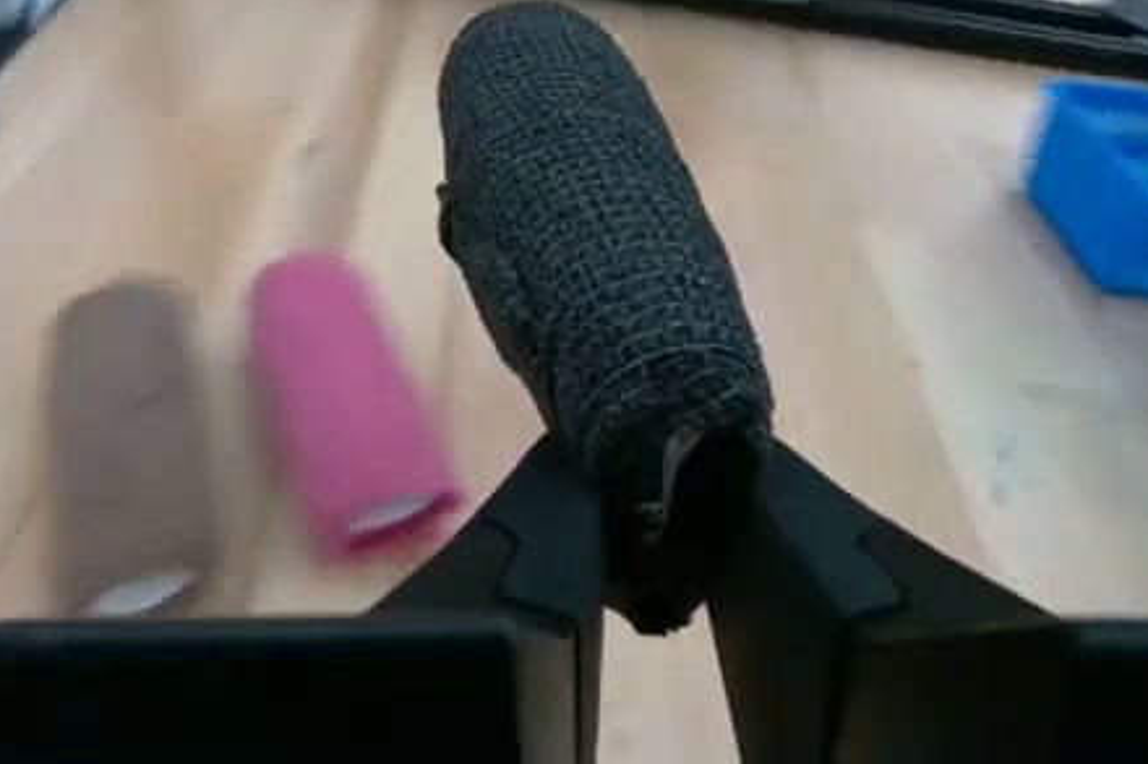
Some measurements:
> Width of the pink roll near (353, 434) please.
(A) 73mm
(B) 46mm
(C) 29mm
(B)
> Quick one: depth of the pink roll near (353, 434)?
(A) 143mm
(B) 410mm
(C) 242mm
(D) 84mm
(C)
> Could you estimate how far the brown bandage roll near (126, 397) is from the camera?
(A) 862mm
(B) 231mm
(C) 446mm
(B)
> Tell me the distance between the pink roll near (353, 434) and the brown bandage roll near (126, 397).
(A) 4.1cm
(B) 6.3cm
(B)
